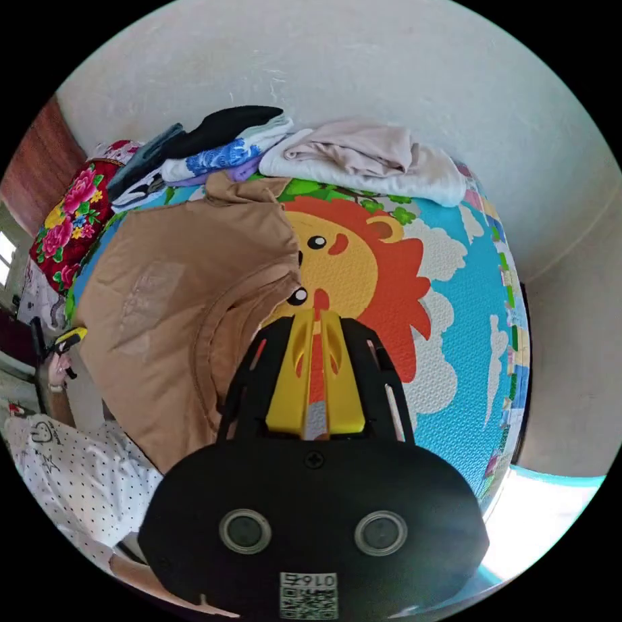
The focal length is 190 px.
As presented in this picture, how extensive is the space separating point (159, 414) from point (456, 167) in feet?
2.480

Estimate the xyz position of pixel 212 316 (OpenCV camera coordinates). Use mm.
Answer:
(-159, 8, 284)

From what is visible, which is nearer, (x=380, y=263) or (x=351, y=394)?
(x=351, y=394)

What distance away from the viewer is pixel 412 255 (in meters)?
0.292

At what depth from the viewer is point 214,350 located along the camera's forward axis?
10.44 inches

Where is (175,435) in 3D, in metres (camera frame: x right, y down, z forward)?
(-0.221, 0.199, 0.221)

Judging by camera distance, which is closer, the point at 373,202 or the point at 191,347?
the point at 191,347

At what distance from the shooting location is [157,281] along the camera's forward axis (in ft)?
1.112

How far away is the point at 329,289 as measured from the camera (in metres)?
0.284

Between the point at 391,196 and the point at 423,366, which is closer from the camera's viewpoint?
the point at 423,366

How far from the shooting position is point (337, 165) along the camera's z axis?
349mm

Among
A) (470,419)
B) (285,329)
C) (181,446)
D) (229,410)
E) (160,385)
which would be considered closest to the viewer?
(229,410)

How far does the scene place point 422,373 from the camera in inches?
8.74

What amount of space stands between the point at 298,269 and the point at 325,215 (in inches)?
5.73

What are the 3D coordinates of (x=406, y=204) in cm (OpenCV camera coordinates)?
(20.5, -23.0, 34.5)

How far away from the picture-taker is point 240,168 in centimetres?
40.5

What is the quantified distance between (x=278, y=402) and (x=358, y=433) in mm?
31

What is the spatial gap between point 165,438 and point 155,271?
13.89 inches

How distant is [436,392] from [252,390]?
0.250 m

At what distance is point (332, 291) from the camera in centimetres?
28.2

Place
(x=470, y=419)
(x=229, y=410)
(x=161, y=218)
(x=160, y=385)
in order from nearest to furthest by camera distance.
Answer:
(x=229, y=410)
(x=470, y=419)
(x=160, y=385)
(x=161, y=218)

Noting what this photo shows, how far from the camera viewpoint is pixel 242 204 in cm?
34.9

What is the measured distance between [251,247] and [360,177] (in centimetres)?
27.1
